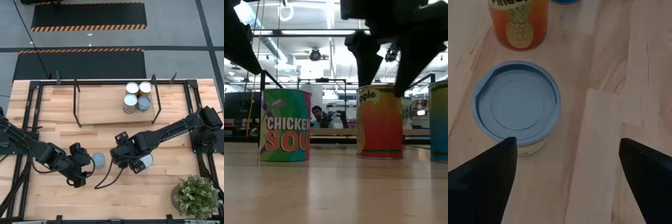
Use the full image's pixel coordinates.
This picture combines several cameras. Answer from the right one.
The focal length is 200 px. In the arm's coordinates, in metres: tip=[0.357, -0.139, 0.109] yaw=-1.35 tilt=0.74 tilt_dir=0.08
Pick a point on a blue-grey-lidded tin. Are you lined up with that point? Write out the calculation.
Blue-grey-lidded tin: pixel (516, 106)
Where the gripper would land if lowered vertically: (550, 172)
Gap right in the image ≈ -0.034 m
Gap up in the image ≈ 0.039 m
Image right, in the arm's axes = (cos(yaw), sin(yaw)) = (cos(-1.35), sin(-1.35)) = (0.219, -0.976)
Image up, in the arm's axes = (-sin(yaw), cos(yaw)) = (0.976, 0.219)
Move = gap right × image right + gap up × image up = -0.034 × (0.219, -0.976) + 0.039 × (0.976, 0.219) = (0.031, 0.042) m
Target = tip + move = (0.357, -0.139) + (0.031, 0.042) = (0.388, -0.097) m
Length of the move = √(0.031² + 0.042²) = 0.052 m
Lined up (within 0.02 m)? 0.052 ≥ 0.02, so no
